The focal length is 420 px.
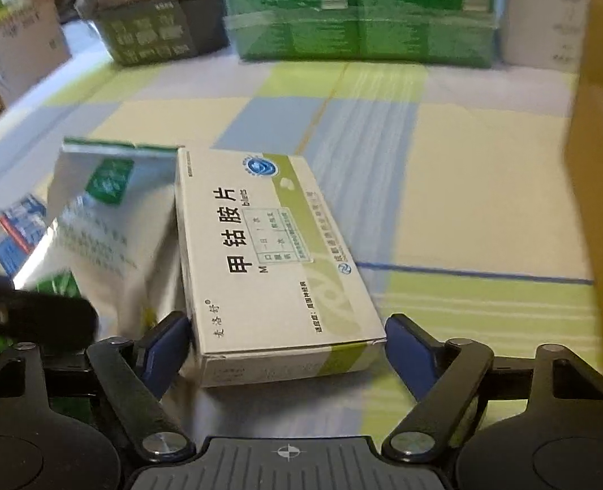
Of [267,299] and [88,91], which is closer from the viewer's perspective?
[267,299]

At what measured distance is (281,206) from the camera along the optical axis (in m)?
0.173

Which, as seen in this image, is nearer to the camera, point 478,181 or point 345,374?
point 345,374

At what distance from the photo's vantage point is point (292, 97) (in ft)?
1.150

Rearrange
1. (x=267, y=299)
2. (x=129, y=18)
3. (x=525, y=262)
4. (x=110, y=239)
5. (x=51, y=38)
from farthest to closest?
(x=51, y=38), (x=129, y=18), (x=525, y=262), (x=110, y=239), (x=267, y=299)

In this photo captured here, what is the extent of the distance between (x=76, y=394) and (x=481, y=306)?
0.174 m

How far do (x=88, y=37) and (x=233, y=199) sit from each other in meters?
1.423

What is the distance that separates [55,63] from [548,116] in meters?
1.330

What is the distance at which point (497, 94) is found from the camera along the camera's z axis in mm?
322

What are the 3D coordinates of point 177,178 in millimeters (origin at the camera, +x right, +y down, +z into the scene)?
(-53, -28, 174)

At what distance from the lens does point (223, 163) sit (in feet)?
0.600

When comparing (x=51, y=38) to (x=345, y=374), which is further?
(x=51, y=38)

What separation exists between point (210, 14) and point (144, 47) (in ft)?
0.299

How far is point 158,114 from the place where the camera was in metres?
0.363

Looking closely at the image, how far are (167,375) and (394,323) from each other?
69mm

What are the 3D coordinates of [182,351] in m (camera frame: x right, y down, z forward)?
(-0.036, 0.032, 0.122)

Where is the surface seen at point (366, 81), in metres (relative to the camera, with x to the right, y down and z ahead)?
(0.059, -0.144, 0.355)

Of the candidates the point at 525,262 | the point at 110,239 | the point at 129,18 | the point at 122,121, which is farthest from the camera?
the point at 129,18

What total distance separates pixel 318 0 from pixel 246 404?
1.129 ft

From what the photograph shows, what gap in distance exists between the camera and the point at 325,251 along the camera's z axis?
16.0cm

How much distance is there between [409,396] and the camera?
0.543 ft

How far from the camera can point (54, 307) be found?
0.406ft

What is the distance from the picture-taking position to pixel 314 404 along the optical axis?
6.65 inches
